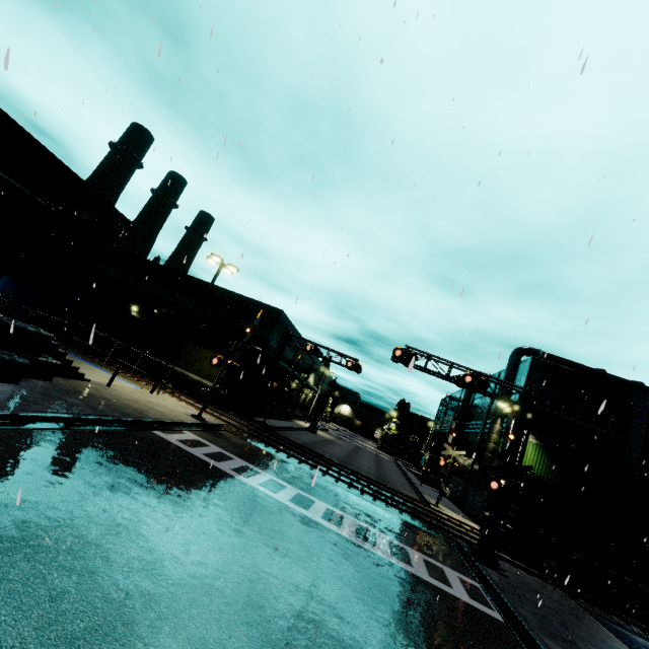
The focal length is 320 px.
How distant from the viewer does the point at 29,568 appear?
4723mm

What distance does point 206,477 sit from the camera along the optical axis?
11406mm

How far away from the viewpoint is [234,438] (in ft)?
65.2

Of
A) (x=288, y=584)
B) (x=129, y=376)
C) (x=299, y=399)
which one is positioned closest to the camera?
(x=288, y=584)

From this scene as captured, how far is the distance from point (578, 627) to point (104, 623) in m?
16.5

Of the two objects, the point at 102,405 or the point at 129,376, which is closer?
the point at 102,405

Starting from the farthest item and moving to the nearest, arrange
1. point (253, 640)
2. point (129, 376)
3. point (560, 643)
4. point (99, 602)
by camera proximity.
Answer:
point (129, 376), point (560, 643), point (253, 640), point (99, 602)

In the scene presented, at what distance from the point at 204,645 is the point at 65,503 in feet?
13.3

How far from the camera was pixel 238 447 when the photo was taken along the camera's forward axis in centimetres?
1797

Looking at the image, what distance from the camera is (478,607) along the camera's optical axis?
415 inches

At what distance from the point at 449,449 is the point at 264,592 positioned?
25.1 meters

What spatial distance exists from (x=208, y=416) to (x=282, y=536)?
14.1 m

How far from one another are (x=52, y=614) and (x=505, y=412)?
3137 centimetres

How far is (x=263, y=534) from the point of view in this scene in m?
8.98

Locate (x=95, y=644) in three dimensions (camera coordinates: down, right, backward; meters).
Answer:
(4.01, -2.87, -4.07)

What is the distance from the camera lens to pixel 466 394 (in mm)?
42031

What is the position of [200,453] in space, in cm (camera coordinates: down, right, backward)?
(549, -527, -1377)

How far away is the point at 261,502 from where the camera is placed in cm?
1131

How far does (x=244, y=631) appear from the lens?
17.5 feet

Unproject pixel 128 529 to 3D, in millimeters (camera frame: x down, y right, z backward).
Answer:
(4175, -3990, -6598)

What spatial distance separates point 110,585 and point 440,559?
13653mm

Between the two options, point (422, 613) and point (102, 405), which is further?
point (102, 405)

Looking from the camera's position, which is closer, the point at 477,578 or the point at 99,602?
the point at 99,602
